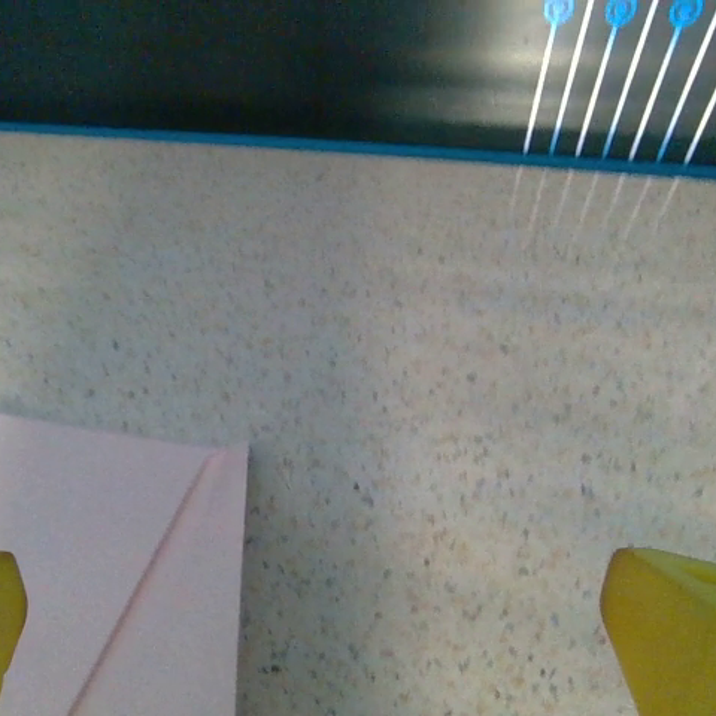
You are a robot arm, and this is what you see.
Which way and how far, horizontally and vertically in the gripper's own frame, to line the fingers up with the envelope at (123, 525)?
The gripper should go 2.8 inches left and 3.2 inches down.

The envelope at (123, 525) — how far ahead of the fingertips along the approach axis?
Approximately 4.1 inches.

